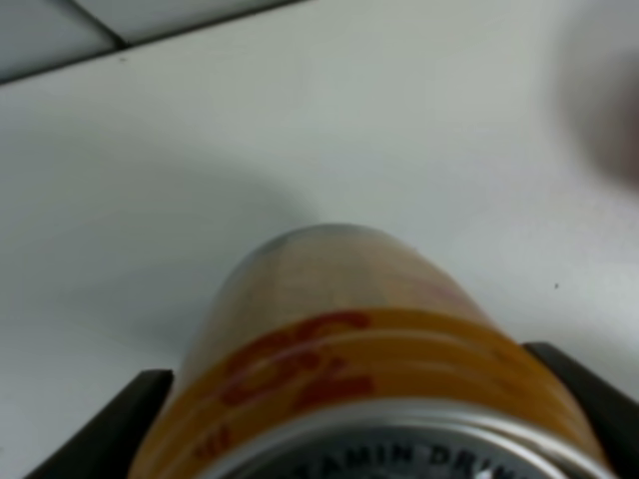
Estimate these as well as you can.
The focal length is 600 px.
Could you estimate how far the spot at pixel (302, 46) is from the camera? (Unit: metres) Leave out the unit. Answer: 0.181
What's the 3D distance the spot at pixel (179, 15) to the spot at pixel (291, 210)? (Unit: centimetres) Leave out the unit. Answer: 6.3
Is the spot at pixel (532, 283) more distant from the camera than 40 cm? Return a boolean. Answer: false
